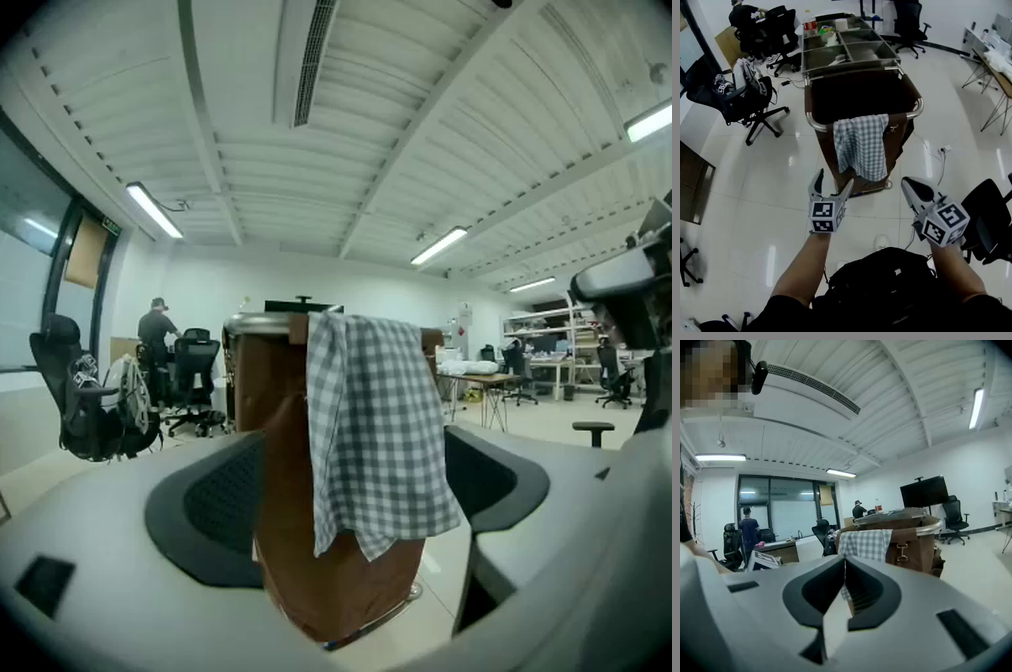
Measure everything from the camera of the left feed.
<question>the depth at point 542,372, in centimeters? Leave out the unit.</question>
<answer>337.8</answer>
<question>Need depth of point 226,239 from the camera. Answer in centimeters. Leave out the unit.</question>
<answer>312.9</answer>
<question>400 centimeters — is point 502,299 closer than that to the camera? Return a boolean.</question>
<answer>false</answer>
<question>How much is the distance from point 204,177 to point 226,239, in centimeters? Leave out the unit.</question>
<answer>142.1</answer>
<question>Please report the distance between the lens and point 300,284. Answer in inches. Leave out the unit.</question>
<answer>137.2</answer>
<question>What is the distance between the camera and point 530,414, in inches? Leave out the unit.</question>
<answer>85.3</answer>
